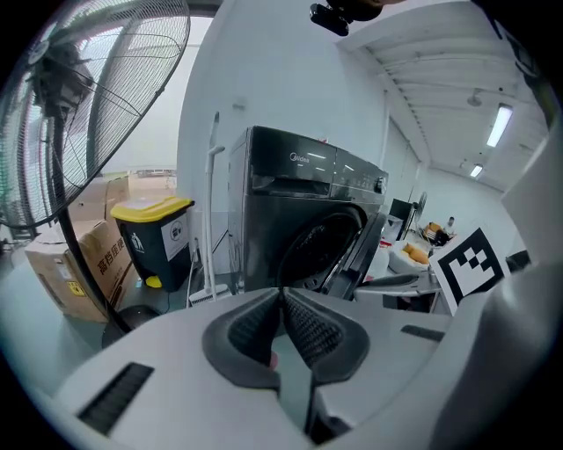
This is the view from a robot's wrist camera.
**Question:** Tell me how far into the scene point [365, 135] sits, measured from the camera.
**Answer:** 138.8 centimetres

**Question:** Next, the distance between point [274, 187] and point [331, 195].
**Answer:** 16.1 centimetres

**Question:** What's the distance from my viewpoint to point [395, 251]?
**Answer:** 175.2 centimetres

